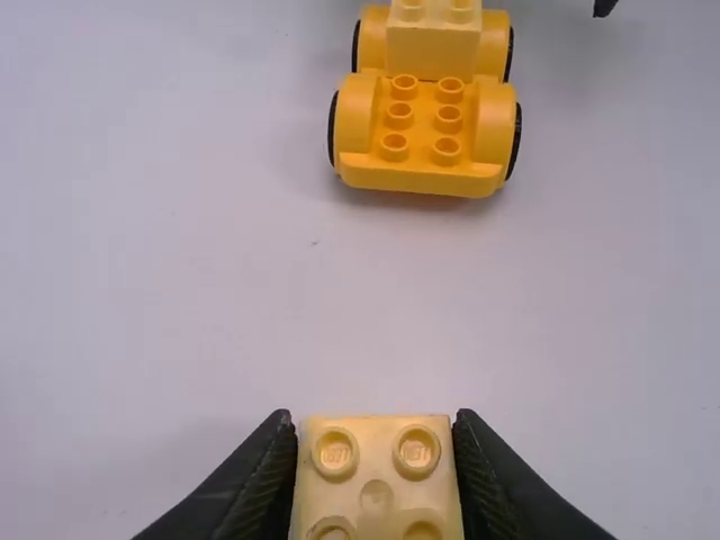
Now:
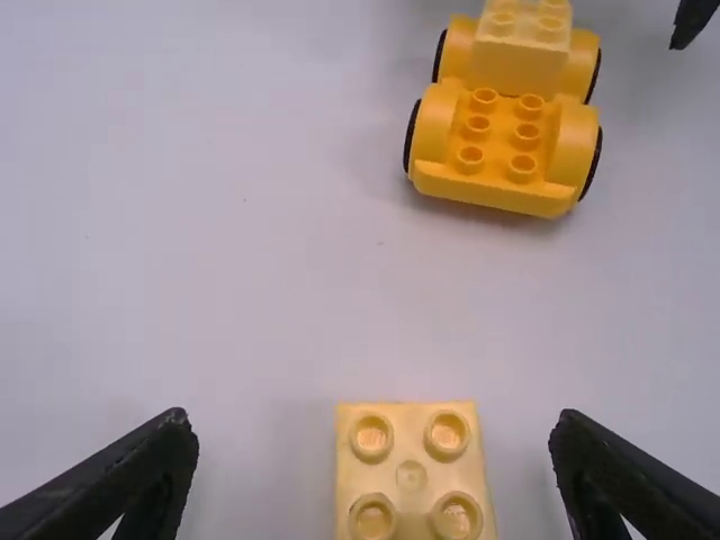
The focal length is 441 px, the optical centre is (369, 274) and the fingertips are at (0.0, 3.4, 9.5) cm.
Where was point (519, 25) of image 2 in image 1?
[429, 8]
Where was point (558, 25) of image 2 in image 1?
[467, 5]
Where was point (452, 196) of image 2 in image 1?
[381, 186]
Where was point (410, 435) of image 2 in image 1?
[377, 452]
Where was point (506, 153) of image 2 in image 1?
[430, 137]
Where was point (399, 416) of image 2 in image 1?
[366, 432]
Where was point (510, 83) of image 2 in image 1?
[427, 68]
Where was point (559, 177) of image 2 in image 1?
[485, 156]
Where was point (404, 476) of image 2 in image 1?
[369, 498]
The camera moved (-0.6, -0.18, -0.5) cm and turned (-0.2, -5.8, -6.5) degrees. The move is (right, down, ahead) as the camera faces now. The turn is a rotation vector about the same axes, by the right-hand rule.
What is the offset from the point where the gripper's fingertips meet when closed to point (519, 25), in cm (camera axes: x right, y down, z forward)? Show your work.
Match in image 1: (429, 8)
Lens distortion: small
With the camera's turn undone = (429, 8) rotated by (0.2, 5.8, 6.5) degrees = (506, 11)
Shift in y = 11 − 25 = -14 px
Pixels from centre = 11 − 274 = -263 px
Depth = (focal length × move down − pixels from centre × move ahead) ÷ shift = (441 × (-0.18) − (-263) × (-0.5)) ÷ (-14) = (-79.38 − 131.5) ÷ (-14) = -210.88 ÷ (-14) = 15.1 cm
Right of the camera = (x − centre x) × depth ÷ focal length = (519 − 369) × 15.1 ÷ 441 = 5.1 cm
Down from the camera = (y − centre y) × depth ÷ focal length = (25 − 274) × 15.1 ÷ 441 = -8.5 cm
From the fingertips = (right, down, depth) − fingertips = (5.1, -8.5, 15.1) − (0.0, 3.4, 9.5) = (5.1, -11.9, 5.6) cm
Would the fingertips close on that exact spot? no
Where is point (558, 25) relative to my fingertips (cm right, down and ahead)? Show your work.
Match in image 1: (467, 5)
Lens distortion: small
With the camera's turn undone = (467, 5) rotated by (0.2, 5.8, 6.5) degrees = (547, 10)
Shift in y = 10 − 25 = -15 px
Pixels from centre = 10 − 274 = -264 px
Depth = (focal length × move down − pixels from centre × move ahead) ÷ shift = (441 × (-0.18) − (-264) × (-0.5)) ÷ (-15) = (-79.38 − 132) ÷ (-15) = -211.38 ÷ (-15) = 14.1 cm
Right of the camera ≈ 6.1 cm
Down from the camera ≈ -8.1 cm
From the fingertips = (right, down, depth) − fingertips = (6.1, -8.1, 14.1) − (0.0, 3.4, 9.5) = (6.1, -11.5, 4.6) cm
Would the fingertips close on that exact spot? no
